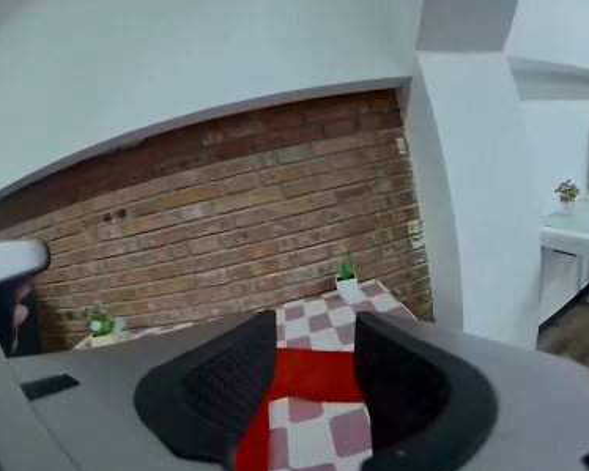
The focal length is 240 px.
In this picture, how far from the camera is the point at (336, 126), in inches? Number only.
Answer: 29.5
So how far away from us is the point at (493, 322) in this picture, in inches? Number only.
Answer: 27.7
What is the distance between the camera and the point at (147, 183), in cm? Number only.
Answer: 76.1
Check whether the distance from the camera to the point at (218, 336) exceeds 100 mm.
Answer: No.
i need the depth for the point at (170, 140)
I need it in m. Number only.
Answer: 0.737
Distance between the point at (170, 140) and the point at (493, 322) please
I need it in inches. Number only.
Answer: 52.4
